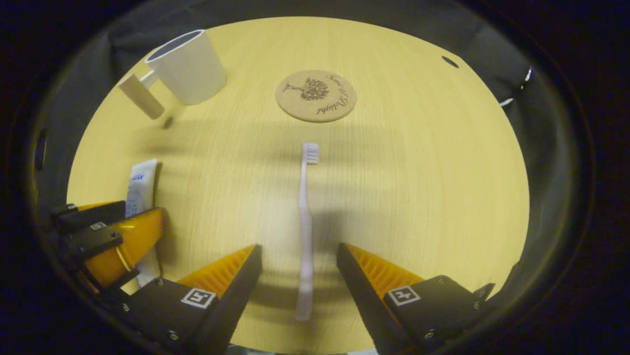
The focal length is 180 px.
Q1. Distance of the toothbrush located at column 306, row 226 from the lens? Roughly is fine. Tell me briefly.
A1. 0.14 meters.

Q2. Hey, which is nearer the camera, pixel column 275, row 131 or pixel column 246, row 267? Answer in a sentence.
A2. Pixel column 246, row 267 is closest.

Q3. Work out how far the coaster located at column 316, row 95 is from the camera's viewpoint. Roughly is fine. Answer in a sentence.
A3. It's about 0.18 meters away.

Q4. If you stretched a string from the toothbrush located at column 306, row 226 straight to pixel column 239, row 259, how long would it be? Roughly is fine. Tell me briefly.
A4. Approximately 0.06 meters.

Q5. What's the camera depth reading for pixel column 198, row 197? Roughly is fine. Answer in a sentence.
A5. Its depth is about 0.14 meters.

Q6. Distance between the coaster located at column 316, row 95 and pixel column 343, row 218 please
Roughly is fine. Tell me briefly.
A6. roughly 0.14 meters

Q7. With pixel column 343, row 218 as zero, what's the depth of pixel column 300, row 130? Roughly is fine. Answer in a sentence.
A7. Pixel column 300, row 130 sits 0.02 meters further back.

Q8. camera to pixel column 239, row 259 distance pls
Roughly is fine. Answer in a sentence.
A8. I'd estimate 0.11 meters.

